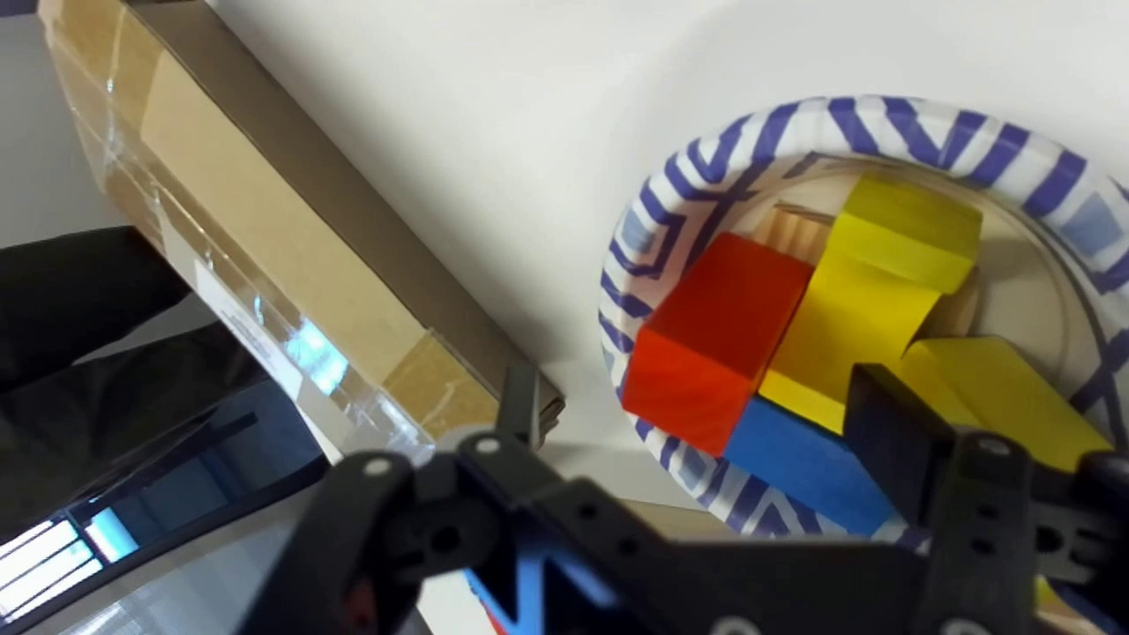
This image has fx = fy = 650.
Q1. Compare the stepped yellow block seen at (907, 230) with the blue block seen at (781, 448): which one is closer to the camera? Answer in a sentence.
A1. Of the stepped yellow block seen at (907, 230) and the blue block seen at (781, 448), the one in front from the camera's view is the stepped yellow block.

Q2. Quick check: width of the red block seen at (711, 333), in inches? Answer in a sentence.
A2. The red block seen at (711, 333) is roughly 1.2 in across.

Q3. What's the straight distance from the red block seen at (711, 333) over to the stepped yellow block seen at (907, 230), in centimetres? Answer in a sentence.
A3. In the real scene, the red block seen at (711, 333) and the stepped yellow block seen at (907, 230) are separated by 4.9 cm, point to point.

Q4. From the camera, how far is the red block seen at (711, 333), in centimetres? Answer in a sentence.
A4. The depth of the red block seen at (711, 333) is 16.0 cm.

